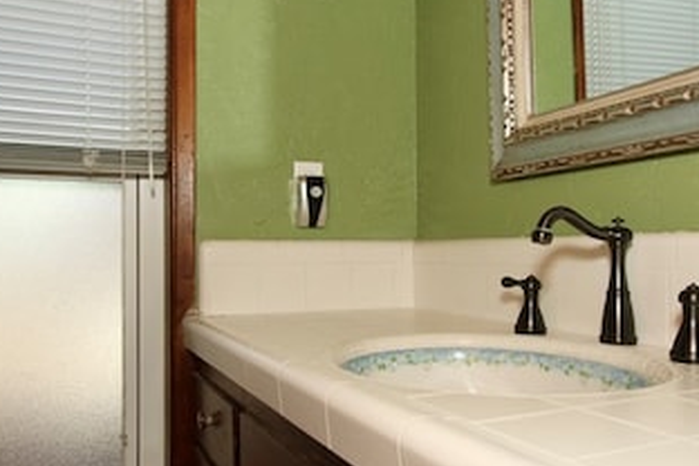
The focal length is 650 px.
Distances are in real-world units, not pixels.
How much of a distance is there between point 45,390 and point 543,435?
1142mm

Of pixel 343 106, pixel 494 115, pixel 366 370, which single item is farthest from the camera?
pixel 343 106

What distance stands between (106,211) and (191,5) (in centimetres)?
47

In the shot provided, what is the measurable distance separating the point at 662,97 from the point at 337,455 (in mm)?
628

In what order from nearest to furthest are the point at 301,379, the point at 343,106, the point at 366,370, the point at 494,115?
the point at 301,379 → the point at 366,370 → the point at 494,115 → the point at 343,106

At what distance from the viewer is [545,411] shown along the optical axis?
505 millimetres

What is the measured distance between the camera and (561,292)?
1031 mm

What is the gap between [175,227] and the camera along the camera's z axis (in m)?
1.34

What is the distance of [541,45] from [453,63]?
0.28 meters

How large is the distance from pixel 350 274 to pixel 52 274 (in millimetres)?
611

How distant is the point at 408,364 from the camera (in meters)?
0.98

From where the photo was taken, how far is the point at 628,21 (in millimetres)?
974

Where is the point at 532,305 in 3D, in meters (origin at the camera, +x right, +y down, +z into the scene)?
(0.28, 0.11, 1.00)

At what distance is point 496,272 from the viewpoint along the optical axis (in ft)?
3.95

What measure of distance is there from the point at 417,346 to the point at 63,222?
0.78 meters

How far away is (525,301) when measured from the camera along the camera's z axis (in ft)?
3.30

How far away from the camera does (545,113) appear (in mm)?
1100

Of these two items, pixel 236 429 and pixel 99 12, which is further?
pixel 99 12

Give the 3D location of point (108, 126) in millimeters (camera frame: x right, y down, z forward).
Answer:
(-492, -218, 1329)

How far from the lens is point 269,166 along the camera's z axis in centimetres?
141

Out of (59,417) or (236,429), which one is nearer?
(236,429)

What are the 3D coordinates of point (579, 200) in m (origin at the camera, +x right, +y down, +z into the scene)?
(0.36, -0.05, 1.01)

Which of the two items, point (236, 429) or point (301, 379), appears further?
point (236, 429)
